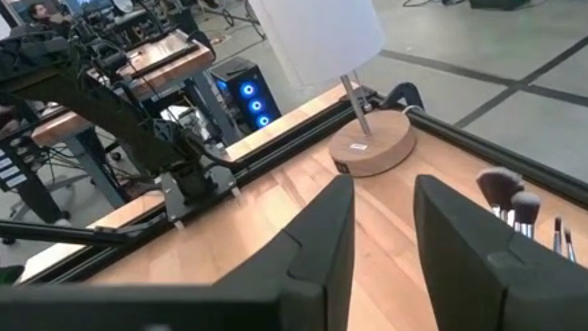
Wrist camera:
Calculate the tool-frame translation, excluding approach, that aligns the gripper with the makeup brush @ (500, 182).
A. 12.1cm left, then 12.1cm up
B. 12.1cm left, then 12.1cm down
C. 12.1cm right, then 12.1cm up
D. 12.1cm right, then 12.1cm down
D. 12.1cm right, then 12.1cm down

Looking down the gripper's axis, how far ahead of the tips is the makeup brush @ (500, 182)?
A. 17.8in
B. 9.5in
B. 9.5in

